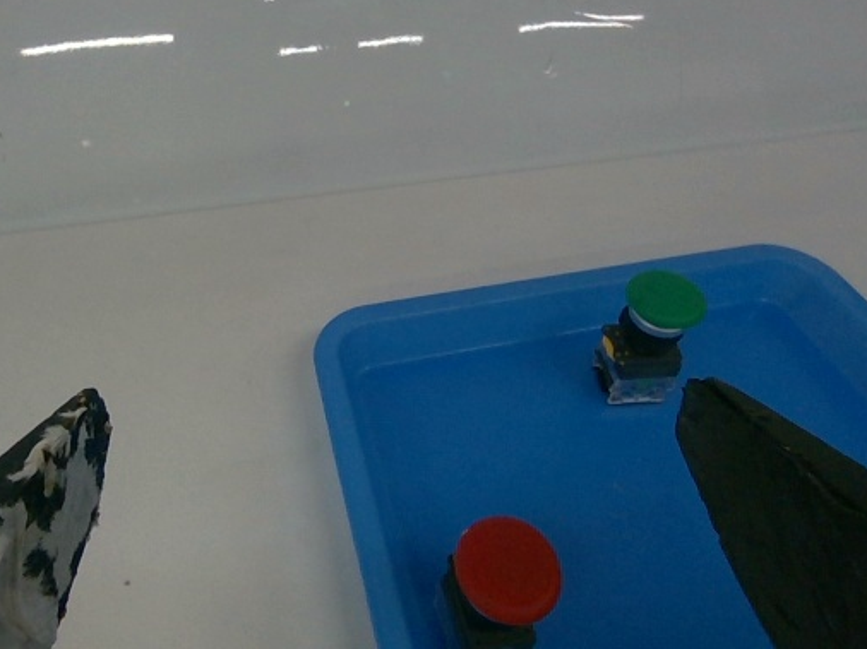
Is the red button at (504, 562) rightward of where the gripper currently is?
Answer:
Yes
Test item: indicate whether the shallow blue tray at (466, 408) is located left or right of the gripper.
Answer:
Right
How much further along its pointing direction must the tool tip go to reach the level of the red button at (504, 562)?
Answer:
8.6 centimeters
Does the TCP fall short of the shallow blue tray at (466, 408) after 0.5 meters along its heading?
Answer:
No
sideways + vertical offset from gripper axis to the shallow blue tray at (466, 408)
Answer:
6.2 centimeters to the right, 19.8 centimeters down
